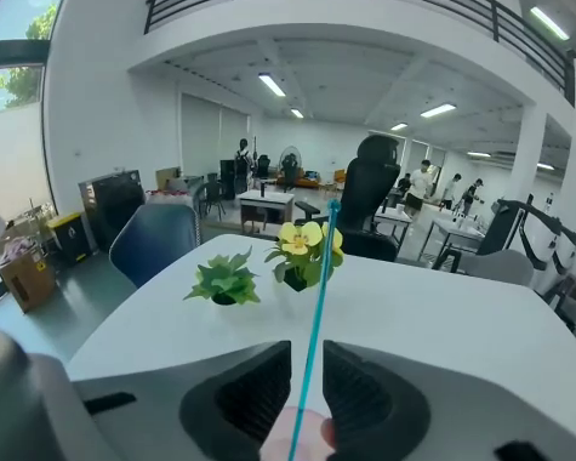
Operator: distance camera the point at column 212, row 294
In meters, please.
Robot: approximately 0.241 meters
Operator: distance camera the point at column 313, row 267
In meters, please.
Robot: approximately 0.236 meters
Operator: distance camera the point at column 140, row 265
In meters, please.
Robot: approximately 0.559 meters
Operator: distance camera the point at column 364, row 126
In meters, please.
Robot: approximately 4.968 meters
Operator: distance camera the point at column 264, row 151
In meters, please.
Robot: approximately 6.014 meters
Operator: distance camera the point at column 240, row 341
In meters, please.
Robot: approximately 0.240 meters
